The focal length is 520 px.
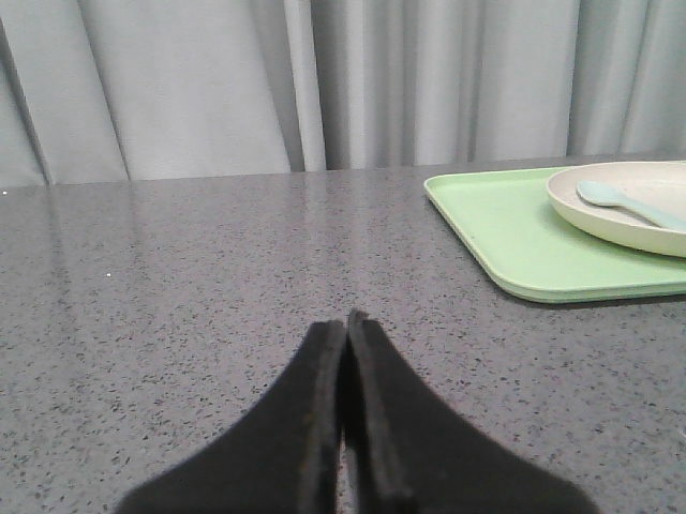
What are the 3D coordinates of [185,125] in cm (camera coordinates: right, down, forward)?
(-18.5, -12.6, 61.7)

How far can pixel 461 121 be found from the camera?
2.119 feet

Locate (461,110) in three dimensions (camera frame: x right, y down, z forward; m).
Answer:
(0.143, -0.149, 0.640)

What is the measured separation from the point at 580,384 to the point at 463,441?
0.21 m

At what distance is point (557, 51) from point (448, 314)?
435 mm

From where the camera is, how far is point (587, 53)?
62.9 cm

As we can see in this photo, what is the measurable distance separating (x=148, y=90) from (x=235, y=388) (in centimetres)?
45.0

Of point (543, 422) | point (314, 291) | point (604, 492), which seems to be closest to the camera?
point (604, 492)

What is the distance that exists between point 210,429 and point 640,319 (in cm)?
24.1

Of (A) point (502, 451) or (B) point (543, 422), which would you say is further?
(B) point (543, 422)

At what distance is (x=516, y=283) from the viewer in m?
0.32

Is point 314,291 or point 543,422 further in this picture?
point 314,291

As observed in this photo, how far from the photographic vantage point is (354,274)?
1.217 ft

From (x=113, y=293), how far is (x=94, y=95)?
1.069 feet

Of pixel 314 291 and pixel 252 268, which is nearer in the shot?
pixel 314 291

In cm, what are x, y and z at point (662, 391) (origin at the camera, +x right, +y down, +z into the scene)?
(14.6, 7.3, 24.3)

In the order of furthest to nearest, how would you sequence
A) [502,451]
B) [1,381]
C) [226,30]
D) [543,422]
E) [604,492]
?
[226,30] → [1,381] → [543,422] → [604,492] → [502,451]

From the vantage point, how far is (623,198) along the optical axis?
0.48 m

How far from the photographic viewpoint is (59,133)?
0.61 meters

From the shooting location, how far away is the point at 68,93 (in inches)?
23.15

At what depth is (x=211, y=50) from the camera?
585 mm

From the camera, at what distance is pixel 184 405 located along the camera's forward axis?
0.25 meters

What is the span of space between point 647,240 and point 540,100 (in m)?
0.33
